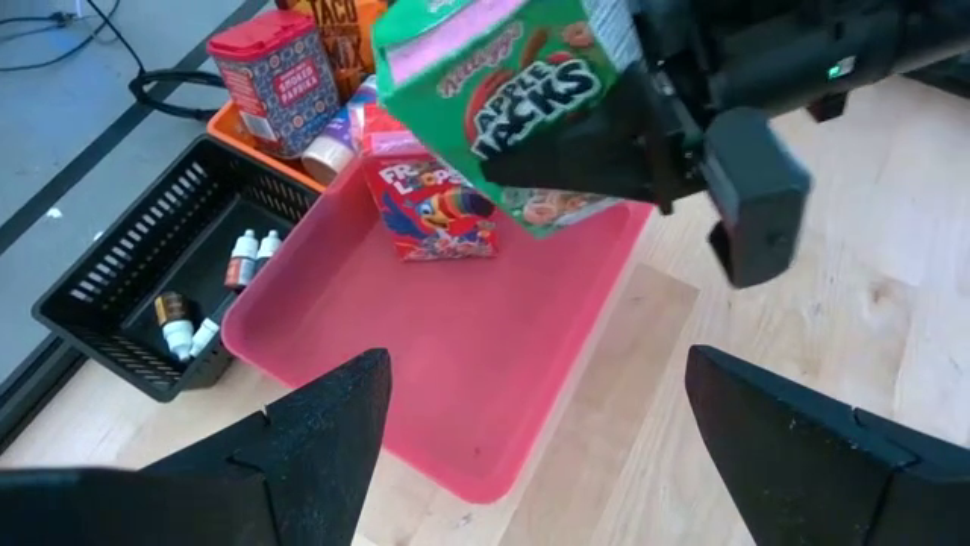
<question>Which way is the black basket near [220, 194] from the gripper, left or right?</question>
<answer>Left</answer>
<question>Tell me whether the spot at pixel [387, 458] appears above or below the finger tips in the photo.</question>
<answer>Below</answer>
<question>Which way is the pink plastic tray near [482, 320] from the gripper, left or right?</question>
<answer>Left</answer>
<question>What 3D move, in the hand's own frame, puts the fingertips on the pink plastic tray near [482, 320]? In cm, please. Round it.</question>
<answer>Left by 2 cm; down by 9 cm; forward by 22 cm</answer>
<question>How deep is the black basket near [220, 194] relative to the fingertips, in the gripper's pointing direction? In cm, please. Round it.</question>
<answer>~27 cm</answer>
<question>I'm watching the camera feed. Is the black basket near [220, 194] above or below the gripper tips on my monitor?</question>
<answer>Above</answer>
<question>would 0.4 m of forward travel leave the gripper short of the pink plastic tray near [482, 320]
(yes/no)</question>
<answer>No</answer>
